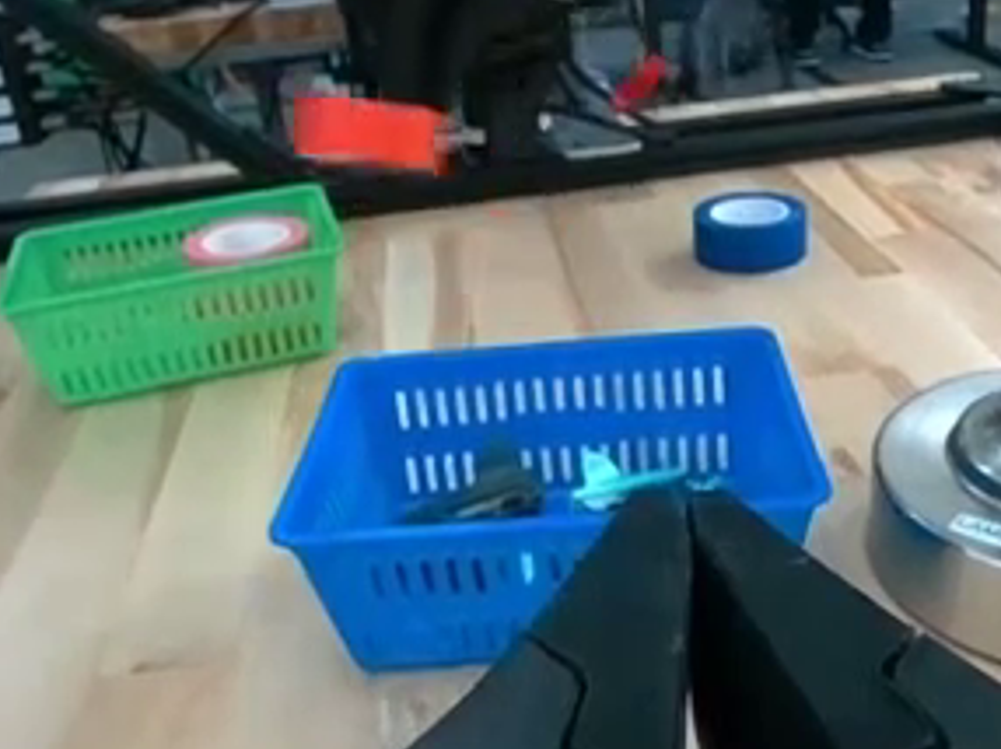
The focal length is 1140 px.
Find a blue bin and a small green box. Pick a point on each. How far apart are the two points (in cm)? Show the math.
Blue bin: at (677, 400), depth ≈ 40.7 cm
Small green box: at (138, 323), depth ≈ 50.5 cm
Offset in the image plane ≈ 23.5 cm
Depth offset = 50.5 − 40.7 = 9.8 cm
Total distance = √(offset in the image plane² + depth offset²) = √(23.5² + 9.8²) = 25.5 cm
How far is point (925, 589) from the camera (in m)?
0.333
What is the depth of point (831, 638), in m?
0.075
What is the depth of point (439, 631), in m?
0.332
